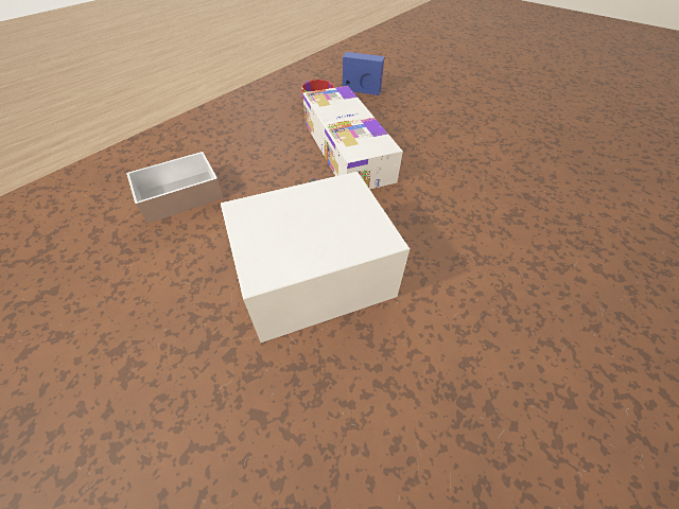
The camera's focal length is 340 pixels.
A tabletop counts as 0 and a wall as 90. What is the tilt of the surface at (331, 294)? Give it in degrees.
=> 90
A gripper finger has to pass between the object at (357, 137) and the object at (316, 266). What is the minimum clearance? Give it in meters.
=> 0.051
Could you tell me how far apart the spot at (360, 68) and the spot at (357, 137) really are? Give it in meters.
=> 0.231
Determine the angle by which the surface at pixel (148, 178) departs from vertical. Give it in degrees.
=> 0
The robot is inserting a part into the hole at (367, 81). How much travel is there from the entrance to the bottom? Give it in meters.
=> 0.005
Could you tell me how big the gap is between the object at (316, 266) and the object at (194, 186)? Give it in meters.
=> 0.098
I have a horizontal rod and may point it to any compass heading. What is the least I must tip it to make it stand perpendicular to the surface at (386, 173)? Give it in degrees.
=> 0
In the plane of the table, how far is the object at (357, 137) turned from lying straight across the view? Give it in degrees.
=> 70
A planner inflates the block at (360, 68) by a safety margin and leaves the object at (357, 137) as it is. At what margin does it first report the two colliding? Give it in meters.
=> 0.087
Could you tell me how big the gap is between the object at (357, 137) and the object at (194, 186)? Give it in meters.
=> 0.149
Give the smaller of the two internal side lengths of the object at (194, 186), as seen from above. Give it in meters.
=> 0.059
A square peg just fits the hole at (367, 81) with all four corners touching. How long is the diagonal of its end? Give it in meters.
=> 0.028
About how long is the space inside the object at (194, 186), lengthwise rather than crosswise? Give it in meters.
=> 0.088
